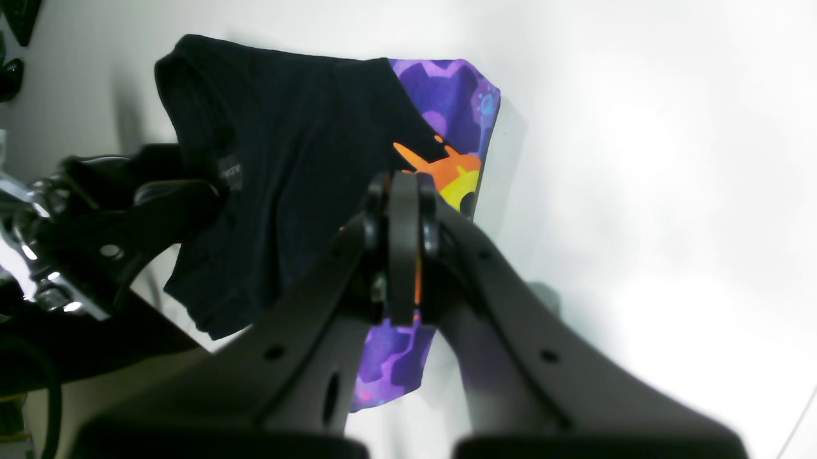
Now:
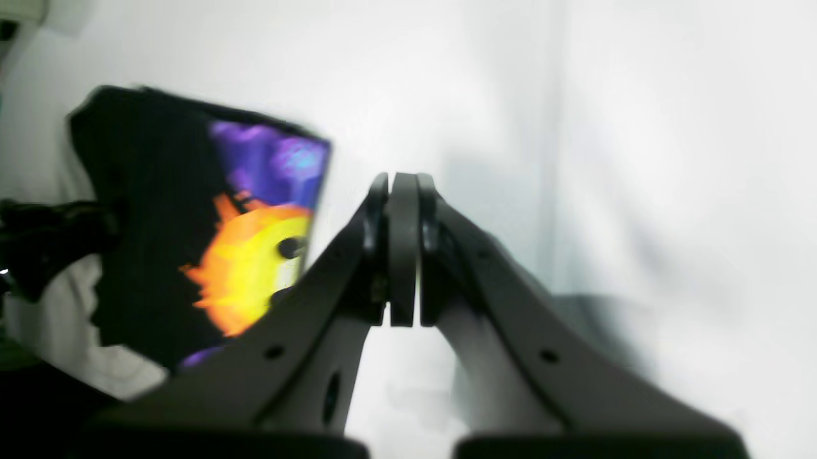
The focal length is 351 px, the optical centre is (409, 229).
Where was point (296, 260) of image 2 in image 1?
hidden
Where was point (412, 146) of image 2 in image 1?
[662, 221]
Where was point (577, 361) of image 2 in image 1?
on the gripper
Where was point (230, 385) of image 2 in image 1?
on the gripper
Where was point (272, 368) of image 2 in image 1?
on the gripper
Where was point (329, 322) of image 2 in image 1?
on the gripper
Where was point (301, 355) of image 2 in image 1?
on the gripper
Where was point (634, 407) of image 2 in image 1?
on the gripper
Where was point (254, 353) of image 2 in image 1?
on the gripper
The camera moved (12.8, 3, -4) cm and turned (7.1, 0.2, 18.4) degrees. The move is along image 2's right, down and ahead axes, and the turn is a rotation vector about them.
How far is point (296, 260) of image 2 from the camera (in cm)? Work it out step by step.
Same point in image 1: hidden, so can't triangulate
Depth by eye ≈ 25.3 cm
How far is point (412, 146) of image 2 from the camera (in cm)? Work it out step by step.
Same point in image 1: (662, 221)
Lens distortion: small
Without the rotation = (662, 221) rotated by (-7.1, -0.2, -18.4) degrees = (649, 185)
Parallax in x = 649 - 412 = 237 px
Pixels from centre = 649 - 409 = 240 px
Depth = (focal length * move right - pixels from centre * move ahead) / parallax = (351 * 12.8 - 240 * (-4)) / 237 = (4492.8 - (-960)) / 237 = 5452.8 / 237 = 23.0 cm
